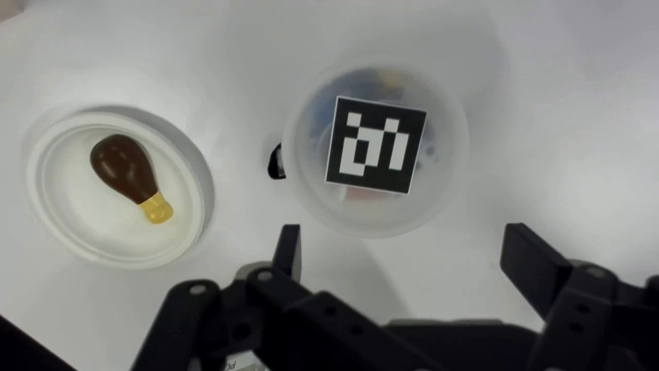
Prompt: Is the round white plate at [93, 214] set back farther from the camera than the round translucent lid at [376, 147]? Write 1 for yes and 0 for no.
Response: 1

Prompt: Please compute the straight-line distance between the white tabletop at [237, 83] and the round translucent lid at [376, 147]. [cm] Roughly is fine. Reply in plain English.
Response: The real-world distance between the white tabletop at [237, 83] and the round translucent lid at [376, 147] is approximately 14 cm.

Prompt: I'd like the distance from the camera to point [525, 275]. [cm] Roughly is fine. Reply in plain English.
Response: The photo places point [525, 275] at a depth of 14 cm.

